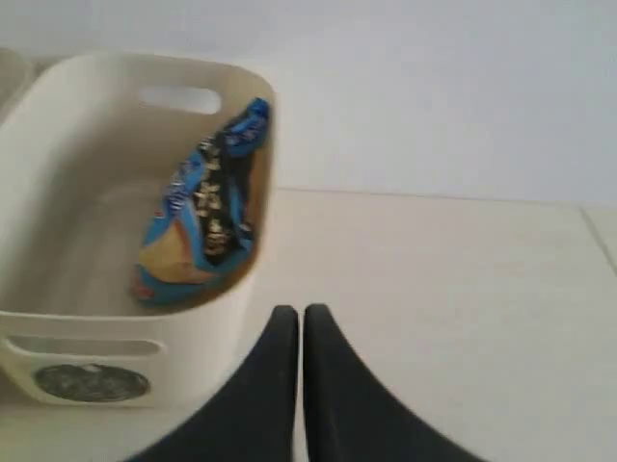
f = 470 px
Q1. What is the range offset of the point at [567, 87] behind the point at [152, 302] in centimeters?
A1. around 6.0 centimetres

Q2. What is the range offset of the point at [159, 195] behind the point at [66, 298] in centimeters?
A2. around 9.3 centimetres

Q3. What is the range offset of the point at [612, 31] behind the point at [275, 397] in centimeters?
A3. around 31.7 centimetres

